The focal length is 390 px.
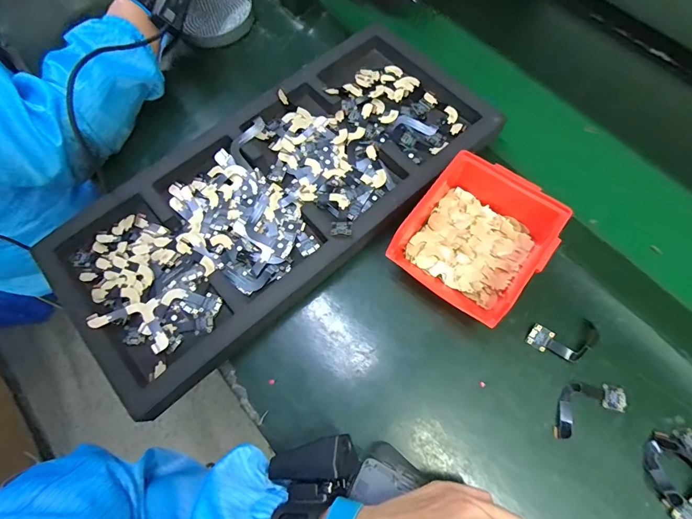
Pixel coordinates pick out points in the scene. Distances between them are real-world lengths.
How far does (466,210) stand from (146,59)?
0.402 meters

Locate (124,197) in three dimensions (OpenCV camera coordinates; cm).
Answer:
(-23.8, -6.7, 41.9)

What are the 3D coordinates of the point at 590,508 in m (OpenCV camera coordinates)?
(0.206, 0.210, 0.327)

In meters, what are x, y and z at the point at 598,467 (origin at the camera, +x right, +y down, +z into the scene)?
(0.219, 0.181, 0.338)

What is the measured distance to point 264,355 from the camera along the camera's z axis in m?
0.384

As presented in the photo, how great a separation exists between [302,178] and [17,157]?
28.2cm

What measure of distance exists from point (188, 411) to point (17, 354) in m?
0.500

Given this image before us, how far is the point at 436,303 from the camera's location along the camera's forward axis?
0.397m

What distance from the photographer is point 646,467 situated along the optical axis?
0.334m

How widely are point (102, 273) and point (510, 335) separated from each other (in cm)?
42.2

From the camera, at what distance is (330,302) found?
0.399 metres

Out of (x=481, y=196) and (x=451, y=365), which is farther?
(x=481, y=196)

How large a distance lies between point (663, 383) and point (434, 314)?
220 millimetres

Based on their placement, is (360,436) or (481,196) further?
(481,196)

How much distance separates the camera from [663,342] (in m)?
0.383

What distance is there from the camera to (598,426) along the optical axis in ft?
1.146

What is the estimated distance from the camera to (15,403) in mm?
989

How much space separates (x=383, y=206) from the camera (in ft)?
1.348

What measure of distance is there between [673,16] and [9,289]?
4.452 ft

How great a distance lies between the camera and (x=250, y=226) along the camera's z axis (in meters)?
0.416
